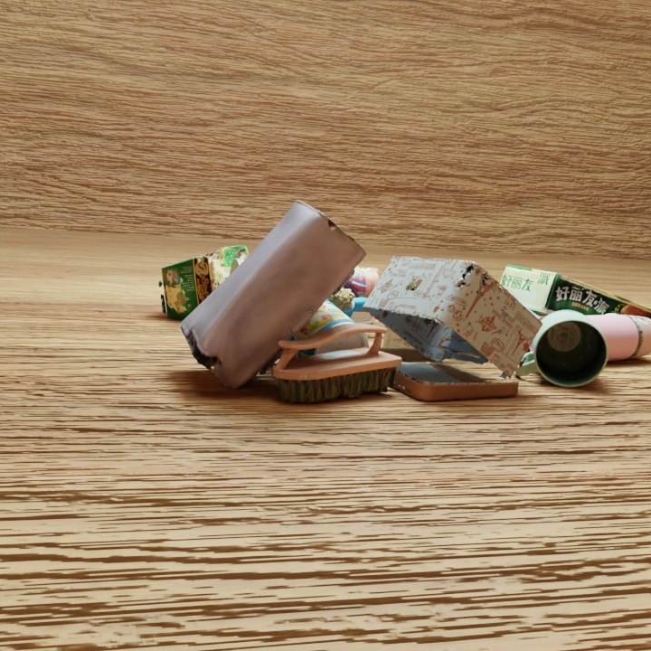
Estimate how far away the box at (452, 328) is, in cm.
96.2
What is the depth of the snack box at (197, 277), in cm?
127.7
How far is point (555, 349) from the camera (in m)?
0.983
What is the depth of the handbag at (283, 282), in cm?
88.0
